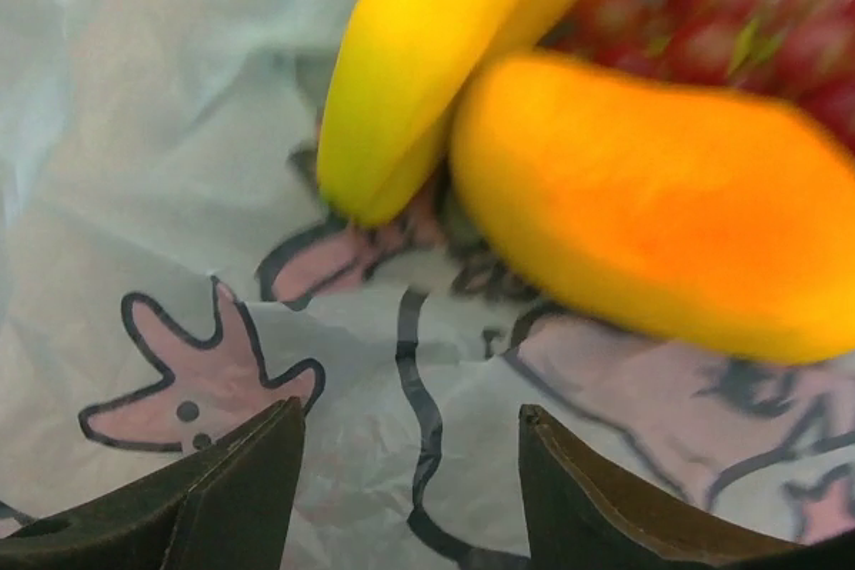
1. Looking at the front of a transparency of this image, is the banana on the left or right of the yellow-orange mango?
left
2. Which way should I slide the crop box to centre the yellow-orange mango, left or right?
right
